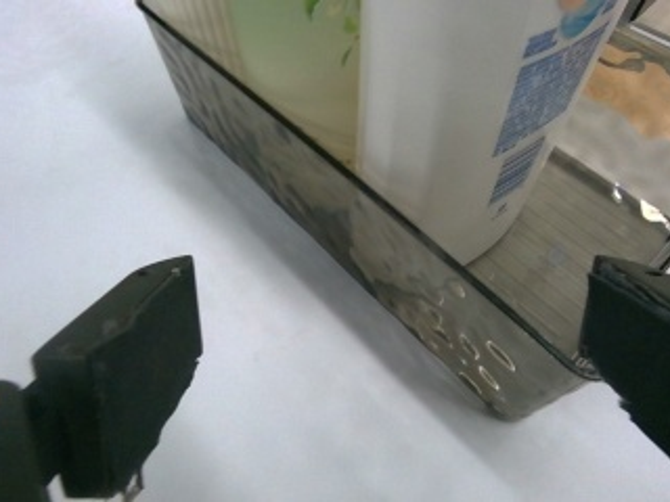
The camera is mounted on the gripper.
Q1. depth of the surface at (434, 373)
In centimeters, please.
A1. 20.1 cm

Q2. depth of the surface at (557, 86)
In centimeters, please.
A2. 14.0 cm

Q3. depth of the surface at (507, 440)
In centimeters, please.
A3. 18.6 cm

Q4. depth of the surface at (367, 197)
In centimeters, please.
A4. 15.8 cm

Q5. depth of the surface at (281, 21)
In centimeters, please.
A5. 15.0 cm

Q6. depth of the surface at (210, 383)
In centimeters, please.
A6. 20.3 cm

